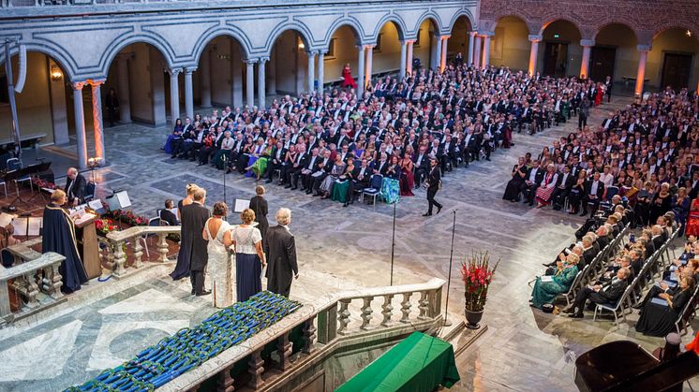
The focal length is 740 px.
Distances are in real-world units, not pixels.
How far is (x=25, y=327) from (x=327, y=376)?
12.3 feet

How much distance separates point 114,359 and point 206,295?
2003 millimetres

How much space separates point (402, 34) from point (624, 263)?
24016mm

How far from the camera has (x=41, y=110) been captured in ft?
76.2

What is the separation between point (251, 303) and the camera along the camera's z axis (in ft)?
27.7

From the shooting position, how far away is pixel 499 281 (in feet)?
45.9

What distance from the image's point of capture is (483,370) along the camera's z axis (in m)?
10.6

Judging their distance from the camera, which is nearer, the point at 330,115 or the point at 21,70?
the point at 21,70

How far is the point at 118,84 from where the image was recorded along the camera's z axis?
27.2 m

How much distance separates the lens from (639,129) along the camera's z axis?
2402 cm

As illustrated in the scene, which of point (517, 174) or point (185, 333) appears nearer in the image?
point (185, 333)

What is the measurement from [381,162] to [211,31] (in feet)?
31.1

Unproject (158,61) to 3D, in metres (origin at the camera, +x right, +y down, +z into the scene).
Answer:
(-6.86, -4.85, 26.48)

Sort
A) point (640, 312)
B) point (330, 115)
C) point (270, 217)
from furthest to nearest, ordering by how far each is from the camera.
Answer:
point (330, 115) > point (270, 217) > point (640, 312)

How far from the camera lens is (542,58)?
42375 mm

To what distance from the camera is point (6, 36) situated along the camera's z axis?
1886cm

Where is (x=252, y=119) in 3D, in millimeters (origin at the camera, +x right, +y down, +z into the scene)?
(-3172, -2513, 24078)

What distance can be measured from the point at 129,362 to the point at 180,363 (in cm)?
49

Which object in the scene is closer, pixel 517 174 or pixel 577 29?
pixel 517 174

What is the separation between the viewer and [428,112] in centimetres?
2520

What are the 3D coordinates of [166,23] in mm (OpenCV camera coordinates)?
(-5802, -5461, 23312)

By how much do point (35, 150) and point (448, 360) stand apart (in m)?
17.6

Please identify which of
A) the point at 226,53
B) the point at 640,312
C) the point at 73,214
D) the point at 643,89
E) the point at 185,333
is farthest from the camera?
the point at 643,89
